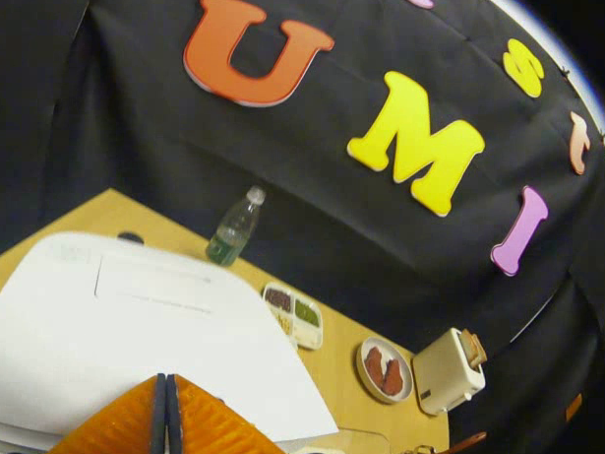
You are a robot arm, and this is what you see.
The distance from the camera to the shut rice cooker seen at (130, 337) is 16.6 cm.
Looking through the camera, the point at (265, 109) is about 66.2 cm away.
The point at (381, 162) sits 74.7 cm from the camera.
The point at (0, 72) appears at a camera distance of 33.2 cm.
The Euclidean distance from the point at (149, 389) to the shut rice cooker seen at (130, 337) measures 6.9 cm.
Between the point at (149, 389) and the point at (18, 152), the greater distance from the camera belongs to the point at (18, 152).
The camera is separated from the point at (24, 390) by 8.6 cm.
